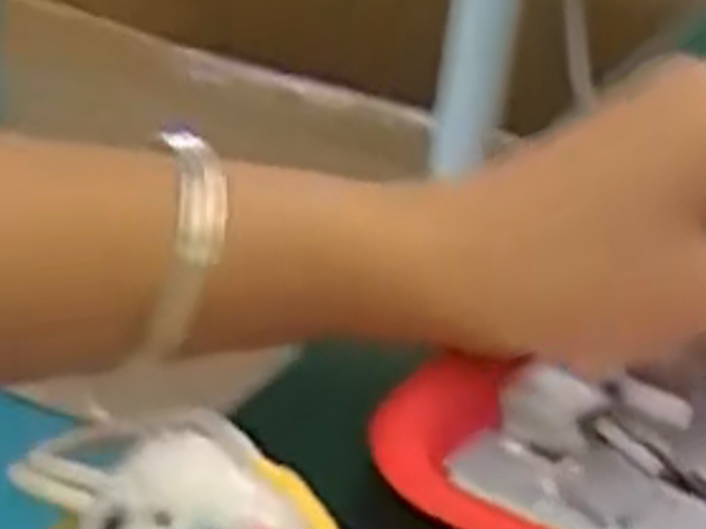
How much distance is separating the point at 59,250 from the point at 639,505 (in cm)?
15.5

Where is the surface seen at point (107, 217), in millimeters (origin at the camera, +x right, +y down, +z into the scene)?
(-58, -11, 367)

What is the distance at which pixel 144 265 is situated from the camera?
377 mm

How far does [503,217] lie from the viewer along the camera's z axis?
0.376 meters

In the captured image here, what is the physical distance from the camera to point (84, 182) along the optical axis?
0.364m

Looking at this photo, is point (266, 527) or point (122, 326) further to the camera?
point (122, 326)

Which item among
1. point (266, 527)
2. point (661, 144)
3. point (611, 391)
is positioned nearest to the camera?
point (266, 527)

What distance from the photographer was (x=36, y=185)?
35.7cm

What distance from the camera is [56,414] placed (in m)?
0.403

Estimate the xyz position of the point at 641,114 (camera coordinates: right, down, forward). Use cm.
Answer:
(6.9, -3.6, 37.8)

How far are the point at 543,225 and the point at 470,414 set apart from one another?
2.10 inches

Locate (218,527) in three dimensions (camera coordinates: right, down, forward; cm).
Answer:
(-3.0, 5.8, 34.0)

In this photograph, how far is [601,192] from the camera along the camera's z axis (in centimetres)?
37.9

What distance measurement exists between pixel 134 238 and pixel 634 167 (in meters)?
0.121

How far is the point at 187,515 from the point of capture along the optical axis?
1.115 feet

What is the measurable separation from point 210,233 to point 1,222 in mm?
51

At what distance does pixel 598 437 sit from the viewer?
0.400 metres

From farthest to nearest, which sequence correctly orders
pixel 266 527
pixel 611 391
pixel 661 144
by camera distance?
1. pixel 611 391
2. pixel 661 144
3. pixel 266 527

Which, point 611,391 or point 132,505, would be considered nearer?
point 132,505

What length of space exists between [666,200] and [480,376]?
2.53 inches

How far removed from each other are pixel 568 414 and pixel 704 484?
0.038 metres

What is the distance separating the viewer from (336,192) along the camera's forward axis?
1.250ft
